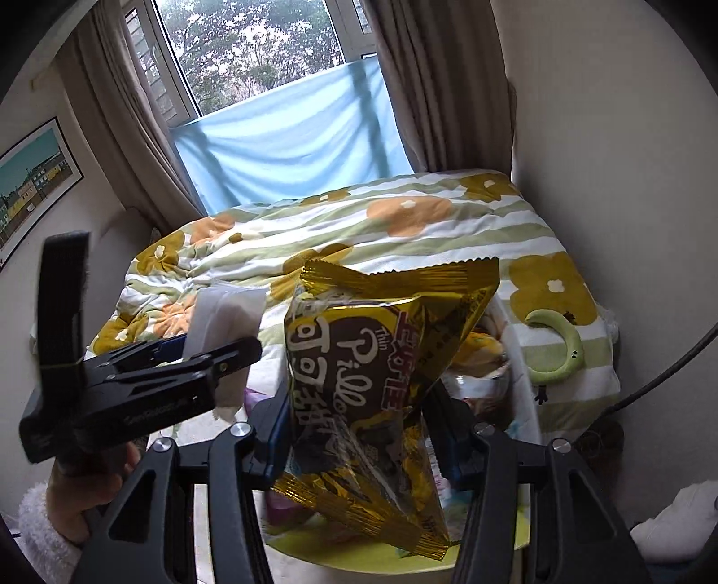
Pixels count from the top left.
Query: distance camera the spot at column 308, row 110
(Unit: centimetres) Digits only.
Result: 110.7
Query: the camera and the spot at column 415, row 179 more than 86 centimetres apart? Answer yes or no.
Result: Yes.
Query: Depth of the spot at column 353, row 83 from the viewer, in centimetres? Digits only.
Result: 100.3
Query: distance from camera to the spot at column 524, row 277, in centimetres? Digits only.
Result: 63.4
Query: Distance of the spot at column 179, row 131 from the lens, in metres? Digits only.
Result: 1.062
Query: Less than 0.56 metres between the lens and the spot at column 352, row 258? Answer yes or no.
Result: No.
